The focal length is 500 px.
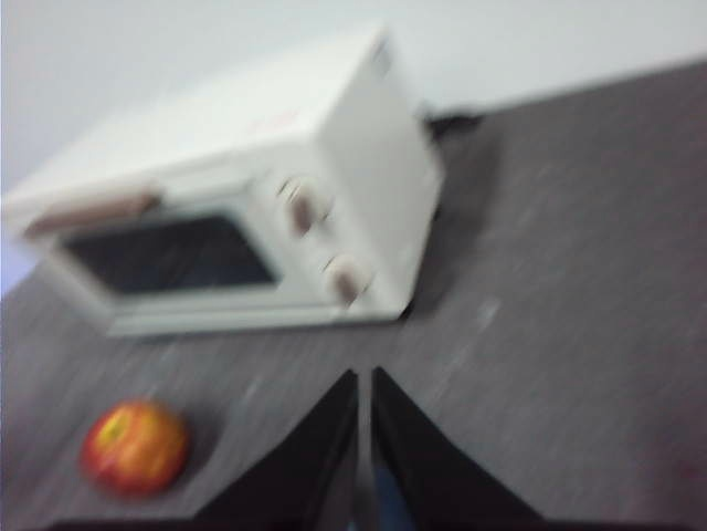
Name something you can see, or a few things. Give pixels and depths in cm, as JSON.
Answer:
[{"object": "apple", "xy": [135, 445], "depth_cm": 36.9}]

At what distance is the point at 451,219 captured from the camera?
1.727 feet

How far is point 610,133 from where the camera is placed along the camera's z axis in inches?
21.26

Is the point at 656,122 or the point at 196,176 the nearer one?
the point at 196,176

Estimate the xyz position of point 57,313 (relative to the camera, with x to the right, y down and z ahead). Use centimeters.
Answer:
(-42.5, 6.9, 70.0)

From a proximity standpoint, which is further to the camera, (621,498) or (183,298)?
(183,298)

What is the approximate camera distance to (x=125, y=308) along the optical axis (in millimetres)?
531

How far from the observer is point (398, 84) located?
0.439 m

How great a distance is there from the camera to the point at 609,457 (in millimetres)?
294

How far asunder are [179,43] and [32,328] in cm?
45.5

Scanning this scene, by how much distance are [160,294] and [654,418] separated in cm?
42.7

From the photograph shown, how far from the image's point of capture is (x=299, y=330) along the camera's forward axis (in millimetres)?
482

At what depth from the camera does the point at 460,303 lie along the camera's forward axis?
1.415 ft

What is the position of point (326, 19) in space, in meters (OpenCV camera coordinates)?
(-0.048, -0.326, 0.666)

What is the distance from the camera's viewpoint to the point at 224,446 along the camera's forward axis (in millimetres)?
410

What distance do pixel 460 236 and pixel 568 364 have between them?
0.610ft

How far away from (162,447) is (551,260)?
348mm

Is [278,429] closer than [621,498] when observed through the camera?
No
